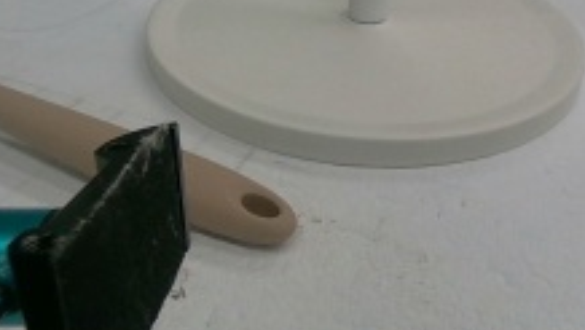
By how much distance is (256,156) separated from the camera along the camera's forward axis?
212mm

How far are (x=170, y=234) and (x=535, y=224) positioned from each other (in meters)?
0.13

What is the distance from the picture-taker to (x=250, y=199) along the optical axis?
17.6cm

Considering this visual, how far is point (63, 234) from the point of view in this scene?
0.221 feet

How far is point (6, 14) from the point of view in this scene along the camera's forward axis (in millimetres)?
306

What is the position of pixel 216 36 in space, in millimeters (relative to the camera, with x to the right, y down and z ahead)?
(-34, -58, 262)

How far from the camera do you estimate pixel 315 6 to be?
29.1 cm

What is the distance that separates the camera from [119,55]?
0.894ft

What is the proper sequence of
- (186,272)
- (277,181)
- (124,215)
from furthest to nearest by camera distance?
1. (277,181)
2. (186,272)
3. (124,215)

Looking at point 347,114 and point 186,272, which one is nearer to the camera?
point 186,272

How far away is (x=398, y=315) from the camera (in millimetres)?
156

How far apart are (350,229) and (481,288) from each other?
43 millimetres

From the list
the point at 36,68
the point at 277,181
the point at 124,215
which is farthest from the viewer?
the point at 36,68

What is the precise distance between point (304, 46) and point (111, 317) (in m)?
0.19

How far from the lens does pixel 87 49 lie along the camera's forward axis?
27.7 centimetres

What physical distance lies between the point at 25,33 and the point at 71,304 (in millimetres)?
257

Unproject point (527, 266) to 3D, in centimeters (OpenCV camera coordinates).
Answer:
(7.0, 3.0, 16.9)

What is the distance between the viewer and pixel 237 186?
0.18 metres

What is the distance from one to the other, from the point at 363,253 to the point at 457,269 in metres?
0.03

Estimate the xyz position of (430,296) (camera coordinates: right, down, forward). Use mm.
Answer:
(39, 36, 161)

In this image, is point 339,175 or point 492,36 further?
point 492,36

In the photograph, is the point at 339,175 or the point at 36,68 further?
the point at 36,68
